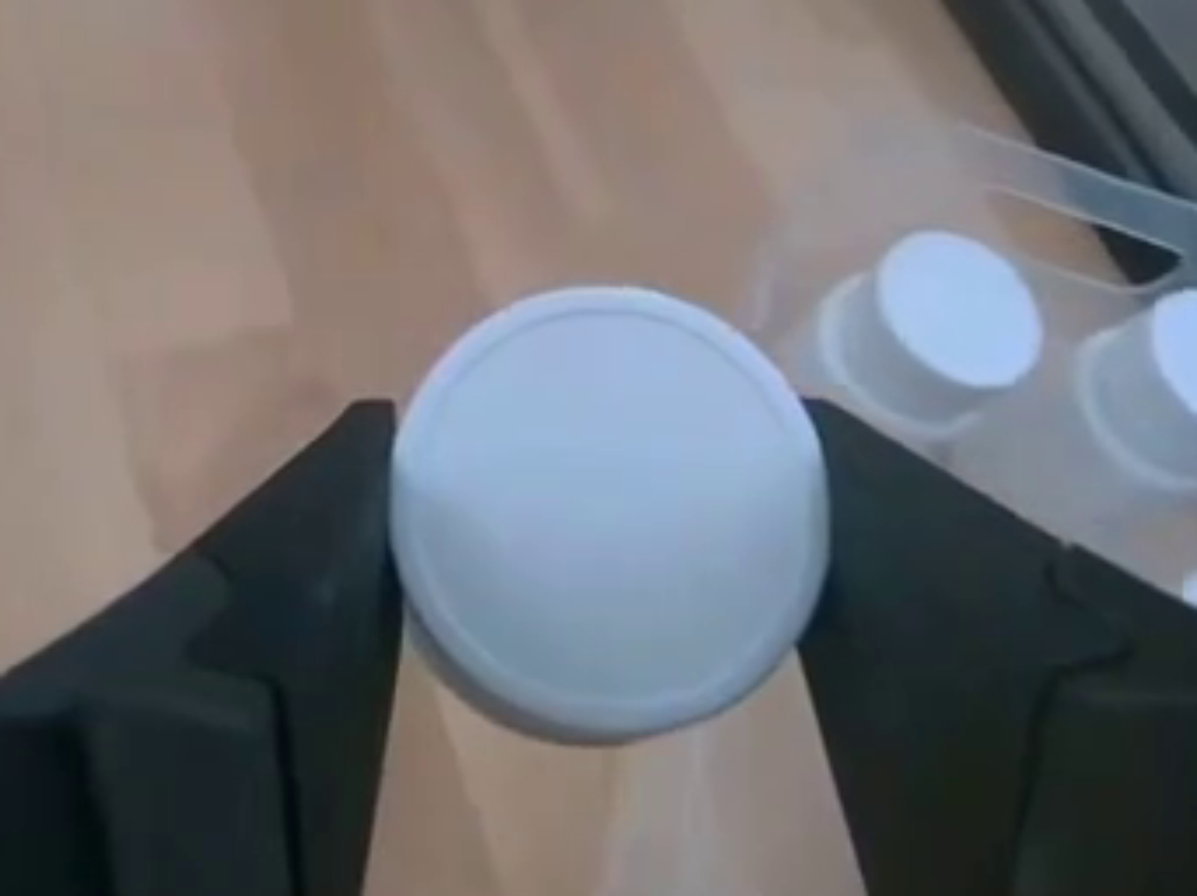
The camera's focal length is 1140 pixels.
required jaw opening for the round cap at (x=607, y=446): 34 mm
